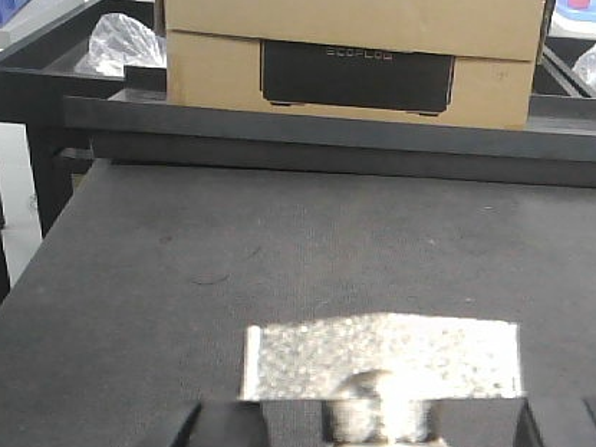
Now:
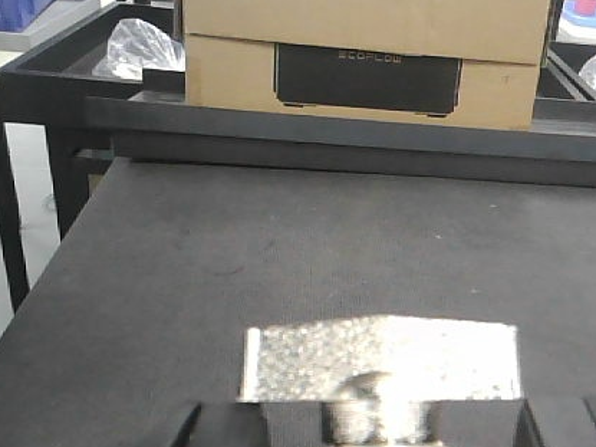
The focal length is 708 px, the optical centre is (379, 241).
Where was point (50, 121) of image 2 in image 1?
[30, 120]
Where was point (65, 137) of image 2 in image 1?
[47, 136]
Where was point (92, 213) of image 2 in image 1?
[69, 219]
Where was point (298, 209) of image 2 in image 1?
[285, 212]
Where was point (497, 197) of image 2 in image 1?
[492, 199]
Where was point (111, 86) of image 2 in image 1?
[93, 84]
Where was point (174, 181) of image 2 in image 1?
[157, 184]
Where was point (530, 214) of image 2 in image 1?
[526, 217]
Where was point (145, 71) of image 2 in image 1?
[127, 68]
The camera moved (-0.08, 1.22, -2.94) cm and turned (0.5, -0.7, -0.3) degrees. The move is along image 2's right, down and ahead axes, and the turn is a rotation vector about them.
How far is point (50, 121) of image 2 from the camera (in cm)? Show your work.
Match in image 1: (30, 120)
Lens distortion: small
Corrected for the turn = (30, 120) rotated by (-0.5, 0.7, 0.3) degrees = (42, 125)
Disparity in x = 42 - 50 = -8 px, too small to triangulate
Depth by eye ≈ 121.5 cm
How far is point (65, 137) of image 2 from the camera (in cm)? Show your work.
Match in image 1: (47, 136)
Lens distortion: small
Corrected for the turn = (47, 136) rotated by (-0.5, 0.7, 0.3) degrees = (58, 141)
Disparity in x = 58 - 65 = -7 px, too small to triangulate
Depth by eye ≈ 130.9 cm
